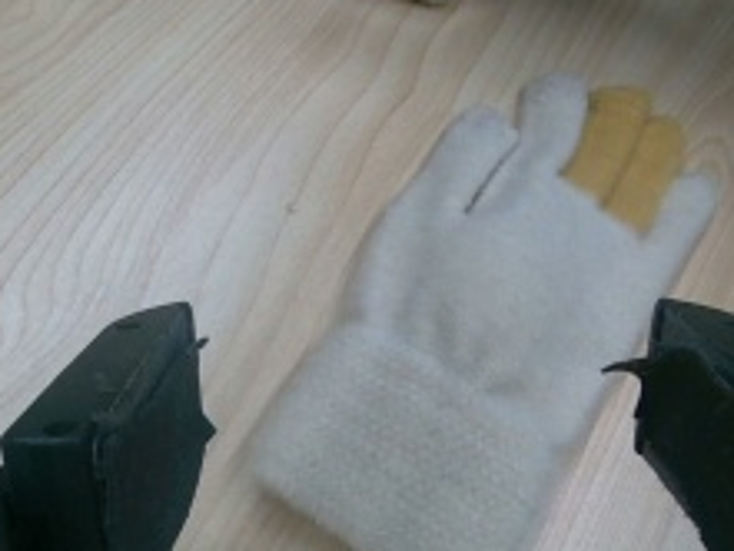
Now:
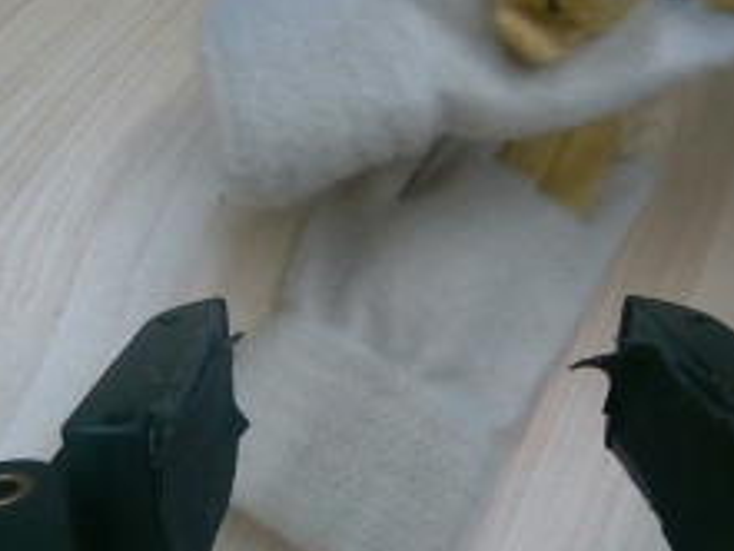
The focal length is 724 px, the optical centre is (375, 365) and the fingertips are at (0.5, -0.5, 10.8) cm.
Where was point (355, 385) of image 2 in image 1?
[419, 396]
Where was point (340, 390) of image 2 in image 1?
[404, 400]
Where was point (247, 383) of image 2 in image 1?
[314, 391]
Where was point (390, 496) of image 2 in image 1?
[451, 506]
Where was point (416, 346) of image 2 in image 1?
[480, 359]
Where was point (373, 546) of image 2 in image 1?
out of view
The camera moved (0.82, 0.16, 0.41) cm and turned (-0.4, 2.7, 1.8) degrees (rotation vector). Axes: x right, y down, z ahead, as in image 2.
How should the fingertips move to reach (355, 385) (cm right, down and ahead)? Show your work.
Match in image 1: (419, 396)
Lens distortion: small
Corrected for the turn = (419, 396) rotated by (0.4, -2.7, -1.8) degrees = (386, 390)
Disparity in x = 386 - 355 = 31 px
Pixels from centre = 386 - 375 = 11 px
Depth = (focal length * move right - pixels from centre * move ahead) / disparity = (724 * 0.82 - 11 * 0.41) / 31 = (593.68 - 4.51) / 31 = 589.17 / 31 = 19.0 cm
Right of the camera = (x - centre x) * depth / focal length = (355 - 375) * 19.0 / 724 = -0.5 cm
Down from the camera = (y - centre y) * depth / focal length = (385 - 365) * 19.0 / 724 = 0.5 cm
From the fingertips = (right, down, depth) - fingertips = (-0.5, 0.5, 19.0) - (0.5, -0.5, 10.8) = (-1.0, 1.0, 8.2) cm
Between the fingers? no
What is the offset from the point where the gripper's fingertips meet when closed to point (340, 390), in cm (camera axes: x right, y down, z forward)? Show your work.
Match in image 1: (404, 400)
Lens distortion: small
Corrected for the turn = (404, 400) rotated by (0.4, -2.7, -1.8) degrees = (371, 395)
Disparity in x = 371 - 340 = 31 px
Pixels from centre = 371 - 375 = -4 px
Depth = (focal length * move right - pixels from centre * move ahead) / disparity = (724 * 0.82 - (-4) * 0.41) / 31 = (593.68 - (-1.64)) / 31 = 595.32 / 31 = 19.2 cm
Right of the camera = (x - centre x) * depth / focal length = (340 - 375) * 19.2 / 724 = -0.9 cm
Down from the camera = (y - centre y) * depth / focal length = (390 - 365) * 19.2 / 724 = 0.7 cm
From the fingertips = (right, down, depth) - fingertips = (-0.9, 0.7, 19.2) - (0.5, -0.5, 10.8) = (-1.4, 1.2, 8.4) cm
Between the fingers? no
